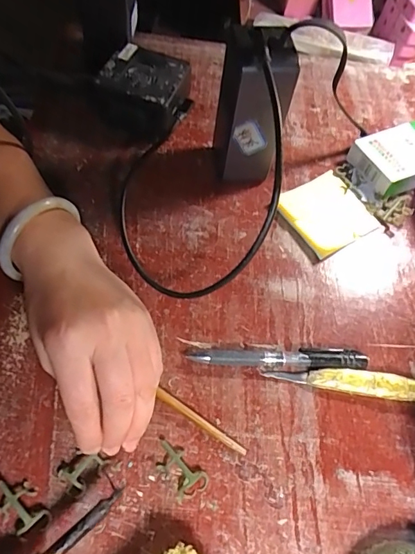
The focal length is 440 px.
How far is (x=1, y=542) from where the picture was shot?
272mm

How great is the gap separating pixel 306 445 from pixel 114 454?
5.32 inches

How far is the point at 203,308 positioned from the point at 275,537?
16.9 cm

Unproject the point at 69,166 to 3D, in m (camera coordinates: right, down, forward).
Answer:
(-0.135, -0.109, 0.436)

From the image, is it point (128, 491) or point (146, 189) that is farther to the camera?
point (146, 189)

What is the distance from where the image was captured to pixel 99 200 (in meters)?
0.414

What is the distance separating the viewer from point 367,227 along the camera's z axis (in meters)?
0.421

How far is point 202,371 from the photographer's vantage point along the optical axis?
1.116 ft

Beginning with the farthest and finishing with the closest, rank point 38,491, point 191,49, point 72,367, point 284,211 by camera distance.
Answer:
point 191,49 → point 284,211 → point 38,491 → point 72,367

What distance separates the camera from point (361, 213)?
0.428 metres

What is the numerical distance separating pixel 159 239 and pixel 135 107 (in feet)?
0.438

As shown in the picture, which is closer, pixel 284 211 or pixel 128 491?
pixel 128 491

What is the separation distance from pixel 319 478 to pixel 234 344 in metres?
0.112

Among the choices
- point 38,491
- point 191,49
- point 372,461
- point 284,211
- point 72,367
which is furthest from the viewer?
point 191,49

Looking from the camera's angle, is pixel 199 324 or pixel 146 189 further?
pixel 146 189

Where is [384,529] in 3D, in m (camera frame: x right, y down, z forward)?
(0.118, 0.168, 0.295)

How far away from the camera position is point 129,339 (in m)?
0.273

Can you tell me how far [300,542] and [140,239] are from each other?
261 millimetres

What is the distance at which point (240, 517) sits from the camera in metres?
0.291

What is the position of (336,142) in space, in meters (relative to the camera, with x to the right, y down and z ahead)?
(0.140, -0.145, 0.481)

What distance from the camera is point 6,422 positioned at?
30.7 cm

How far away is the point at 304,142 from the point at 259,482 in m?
0.343

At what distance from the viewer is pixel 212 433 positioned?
0.314m
